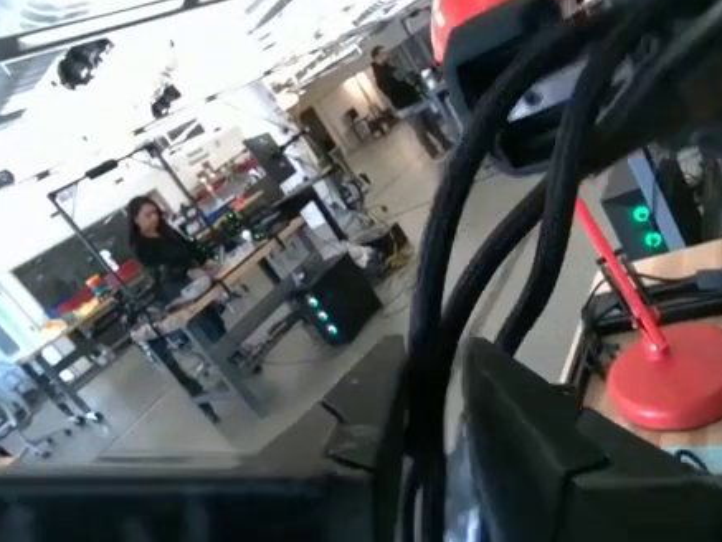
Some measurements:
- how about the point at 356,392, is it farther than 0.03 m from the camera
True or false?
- True.
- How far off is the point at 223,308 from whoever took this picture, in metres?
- 3.75 m.
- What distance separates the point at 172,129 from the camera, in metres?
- 4.90 m.
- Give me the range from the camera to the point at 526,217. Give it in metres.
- 0.11 m.
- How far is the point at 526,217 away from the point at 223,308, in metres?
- 3.78 m.
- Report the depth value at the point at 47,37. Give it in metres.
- 3.37 m.
